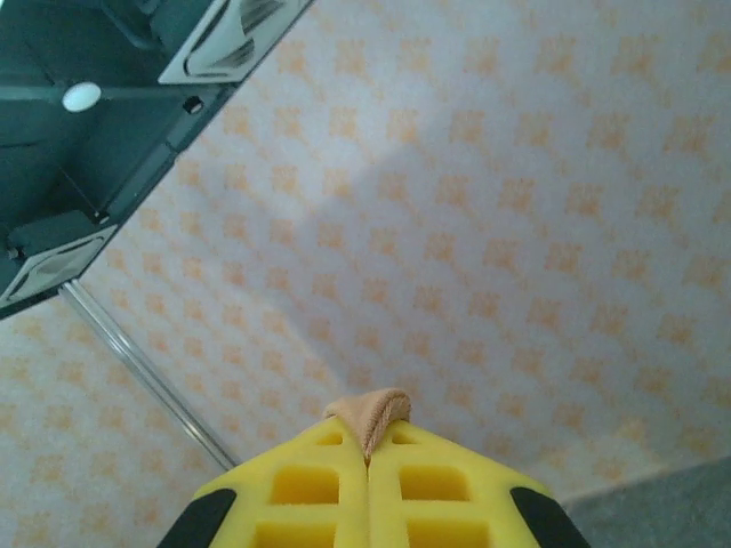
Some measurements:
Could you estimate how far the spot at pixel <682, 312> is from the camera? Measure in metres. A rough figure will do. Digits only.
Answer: 0.65
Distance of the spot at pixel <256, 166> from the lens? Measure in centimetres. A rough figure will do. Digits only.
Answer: 76
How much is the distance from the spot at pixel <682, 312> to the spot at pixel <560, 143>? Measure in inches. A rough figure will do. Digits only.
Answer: 12
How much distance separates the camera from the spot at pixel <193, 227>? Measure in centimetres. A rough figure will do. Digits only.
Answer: 84
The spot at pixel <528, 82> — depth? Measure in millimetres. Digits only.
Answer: 600
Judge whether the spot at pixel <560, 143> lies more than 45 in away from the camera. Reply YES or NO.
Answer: NO
